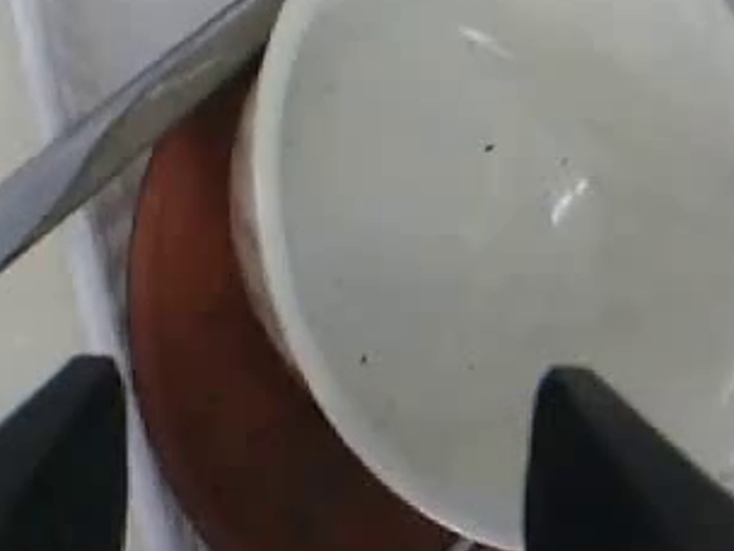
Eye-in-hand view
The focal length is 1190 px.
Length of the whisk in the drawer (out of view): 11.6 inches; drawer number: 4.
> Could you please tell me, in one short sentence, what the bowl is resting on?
The bowl is resting on a reddish-brown, plate-like object.
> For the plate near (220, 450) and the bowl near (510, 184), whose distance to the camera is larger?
bowl
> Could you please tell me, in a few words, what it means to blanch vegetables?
Boil briefly, then cool in ice water
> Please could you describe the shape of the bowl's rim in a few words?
Round and smoothly curved
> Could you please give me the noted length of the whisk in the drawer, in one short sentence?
The whisk in the drawer is noted as 11.6 inches long.
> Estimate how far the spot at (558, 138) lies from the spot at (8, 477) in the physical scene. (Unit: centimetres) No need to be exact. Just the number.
20
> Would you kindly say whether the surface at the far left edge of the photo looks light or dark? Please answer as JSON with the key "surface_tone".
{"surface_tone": "light"}
